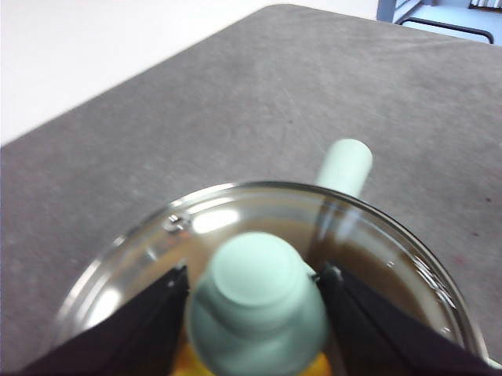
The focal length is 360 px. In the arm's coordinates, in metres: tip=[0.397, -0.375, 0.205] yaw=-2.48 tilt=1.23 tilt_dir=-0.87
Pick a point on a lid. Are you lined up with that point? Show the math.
Lid: at (328, 225)
Spot straight below the gripper: (259, 273)
Error right in the image ≈ 0.032 m
Error up in the image ≈ 0.049 m
Image right, in the arm's axes = (cos(yaw), sin(yaw)) = (cos(-2.48), sin(-2.48)) = (-0.789, -0.614)
Image up, in the arm's axes = (-sin(yaw), cos(yaw)) = (0.614, -0.789)
Move = error right * image right + error up * image up = 0.032 * (-0.789, -0.614) + 0.049 * (0.614, -0.789) = (0.005, -0.058) m
Target = tip + move = (0.397, -0.375) + (0.005, -0.058) = (0.402, -0.433) m
Length of the move = sqrt(0.005^2 + (-0.058)^2) = 0.058 m
Lined up (within 0.02 m)? 0.058 >= 0.02, so no
